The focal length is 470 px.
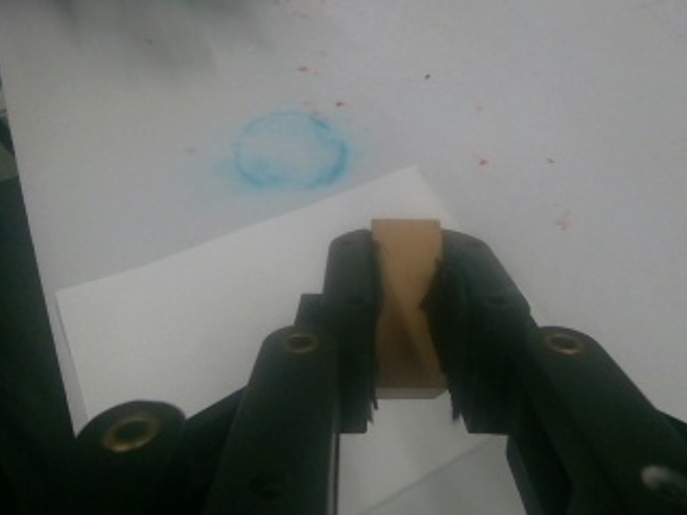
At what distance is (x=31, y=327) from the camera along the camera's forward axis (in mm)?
180

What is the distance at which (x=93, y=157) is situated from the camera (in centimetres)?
20.0

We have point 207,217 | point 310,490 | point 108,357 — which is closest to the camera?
point 310,490

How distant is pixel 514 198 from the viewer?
19.7 centimetres

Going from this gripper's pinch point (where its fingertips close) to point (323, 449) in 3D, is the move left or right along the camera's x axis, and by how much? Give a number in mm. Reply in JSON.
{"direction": "left", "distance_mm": 17}

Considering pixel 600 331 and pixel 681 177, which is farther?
pixel 681 177

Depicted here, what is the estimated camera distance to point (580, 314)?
172mm

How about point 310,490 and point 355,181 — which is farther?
point 355,181

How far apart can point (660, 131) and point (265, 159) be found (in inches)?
7.52

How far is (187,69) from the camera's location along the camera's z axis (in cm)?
22.7

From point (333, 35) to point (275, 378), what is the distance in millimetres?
223

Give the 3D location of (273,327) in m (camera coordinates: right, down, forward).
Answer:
(-0.024, 0.025, 0.167)

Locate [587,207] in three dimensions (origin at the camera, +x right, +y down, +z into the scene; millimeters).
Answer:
(106, -22, 197)

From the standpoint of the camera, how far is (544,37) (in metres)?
0.251

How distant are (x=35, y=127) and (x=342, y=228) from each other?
5.53 inches

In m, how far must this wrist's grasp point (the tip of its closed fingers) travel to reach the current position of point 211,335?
0.082

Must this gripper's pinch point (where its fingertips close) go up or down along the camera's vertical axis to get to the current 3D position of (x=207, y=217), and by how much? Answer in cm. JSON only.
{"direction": "up", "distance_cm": 2.2}

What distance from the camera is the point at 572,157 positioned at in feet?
0.689

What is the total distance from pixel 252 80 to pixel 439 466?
0.609 feet

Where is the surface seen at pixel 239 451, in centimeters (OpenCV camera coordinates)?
(-1.2, 2.2, 5.3)

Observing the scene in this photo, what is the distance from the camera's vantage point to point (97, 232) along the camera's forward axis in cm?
18.2

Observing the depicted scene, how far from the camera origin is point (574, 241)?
18.8cm

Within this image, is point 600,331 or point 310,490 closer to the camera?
point 310,490

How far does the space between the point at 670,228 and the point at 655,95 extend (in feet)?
0.277

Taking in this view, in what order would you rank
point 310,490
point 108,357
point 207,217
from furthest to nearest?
point 207,217 → point 108,357 → point 310,490

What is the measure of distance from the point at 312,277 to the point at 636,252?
134mm

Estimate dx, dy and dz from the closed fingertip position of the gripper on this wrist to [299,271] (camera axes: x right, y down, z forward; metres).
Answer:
(-0.031, -0.001, 0.066)
